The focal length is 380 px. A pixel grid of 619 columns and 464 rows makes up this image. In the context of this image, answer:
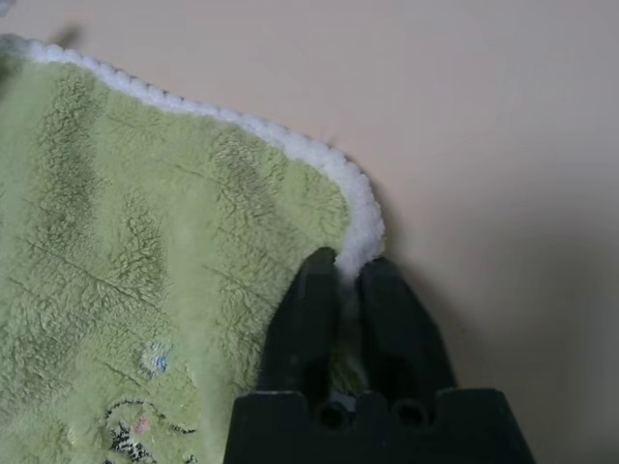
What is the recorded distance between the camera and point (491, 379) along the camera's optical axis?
0.119 metres

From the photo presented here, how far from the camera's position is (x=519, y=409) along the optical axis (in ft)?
0.379

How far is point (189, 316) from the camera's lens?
0.124m

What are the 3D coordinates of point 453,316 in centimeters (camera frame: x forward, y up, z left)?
(12.6, -2.8, -4.9)

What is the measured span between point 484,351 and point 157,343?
0.106 metres

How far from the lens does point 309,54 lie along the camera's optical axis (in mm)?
161

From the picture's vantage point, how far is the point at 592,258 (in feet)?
0.402

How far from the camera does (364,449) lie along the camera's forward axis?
0.058 metres

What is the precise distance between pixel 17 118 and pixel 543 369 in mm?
225

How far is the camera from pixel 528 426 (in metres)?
0.114

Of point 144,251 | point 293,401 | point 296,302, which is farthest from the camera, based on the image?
point 144,251

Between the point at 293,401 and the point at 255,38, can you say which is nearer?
the point at 293,401

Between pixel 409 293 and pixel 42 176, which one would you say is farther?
pixel 42 176

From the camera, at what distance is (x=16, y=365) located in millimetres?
130

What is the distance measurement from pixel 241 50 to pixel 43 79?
0.287ft

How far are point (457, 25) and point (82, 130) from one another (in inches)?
6.19

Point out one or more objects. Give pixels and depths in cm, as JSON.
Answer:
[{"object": "white edging", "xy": [366, 226], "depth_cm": 11.6}]

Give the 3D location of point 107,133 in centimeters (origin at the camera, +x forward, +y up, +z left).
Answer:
(15.3, 3.9, 8.0)
